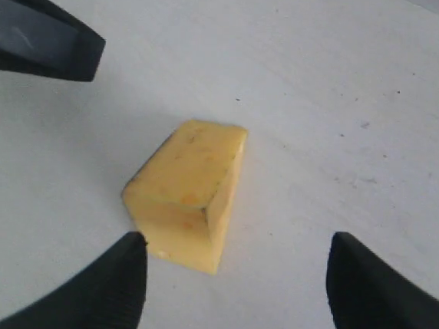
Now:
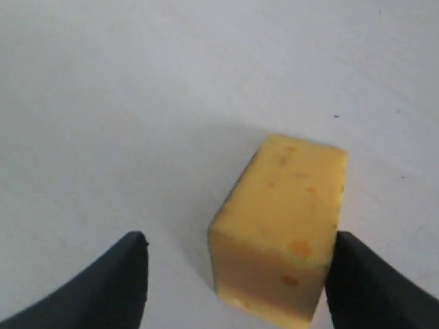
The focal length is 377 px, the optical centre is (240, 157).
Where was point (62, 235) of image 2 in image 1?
[17, 204]
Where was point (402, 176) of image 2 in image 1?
[284, 146]
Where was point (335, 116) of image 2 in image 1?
[237, 99]
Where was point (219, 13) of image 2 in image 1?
[149, 16]
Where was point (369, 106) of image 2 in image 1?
[264, 91]
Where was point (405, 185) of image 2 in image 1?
[285, 153]
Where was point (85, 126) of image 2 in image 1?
[35, 115]
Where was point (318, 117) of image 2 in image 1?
[223, 102]
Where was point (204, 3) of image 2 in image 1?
[137, 7]
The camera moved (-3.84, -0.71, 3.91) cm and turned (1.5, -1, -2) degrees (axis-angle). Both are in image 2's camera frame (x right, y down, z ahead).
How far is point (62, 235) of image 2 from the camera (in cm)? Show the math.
Same point in image 1: (17, 204)
Lens distortion: small
Corrected for the turn = (17, 204) rotated by (-1.5, 1, 2) degrees = (23, 206)
Disparity in x = 23 - 62 = -39 px
Pixels from centre = 23 - 240 = -217 px
Depth = (focal length * move right - pixels from centre * move ahead) / disparity = (377 * (-3.84) - (-217) * 3.91) / (-39) = (-1447.68 - (-848.47)) / (-39) = -599.21 / (-39) = 15.4 cm
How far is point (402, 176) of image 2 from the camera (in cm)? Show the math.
Same point in image 1: (284, 146)
Lens distortion: small
Corrected for the turn = (284, 146) rotated by (-1.5, 1, 2) degrees = (291, 158)
Disparity in x = 291 - 402 = -111 px
Pixels from centre = 291 - 240 = 51 px
Depth = (focal length * move right - pixels from centre * move ahead) / disparity = (377 * (-3.84) - 51 * 3.91) / (-111) = (-1447.68 - 199.41) / (-111) = -1647.09 / (-111) = 14.8 cm
